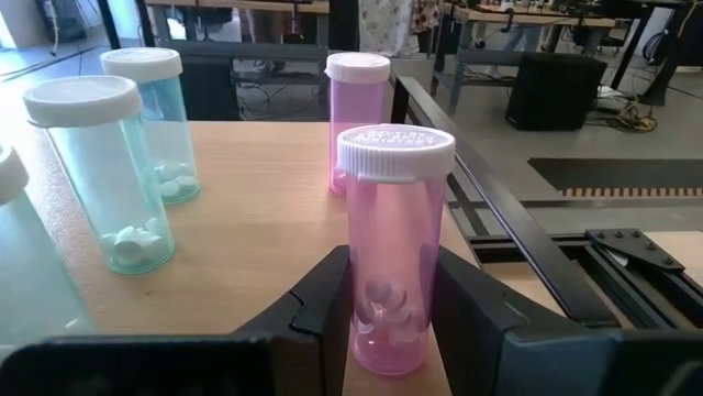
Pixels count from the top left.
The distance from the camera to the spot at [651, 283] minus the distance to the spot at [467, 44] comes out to -2.653m.
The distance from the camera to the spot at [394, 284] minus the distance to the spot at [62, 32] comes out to -4.200m.
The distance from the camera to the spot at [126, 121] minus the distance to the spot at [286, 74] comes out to -3.177m.
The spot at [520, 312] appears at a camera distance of 0.065m.
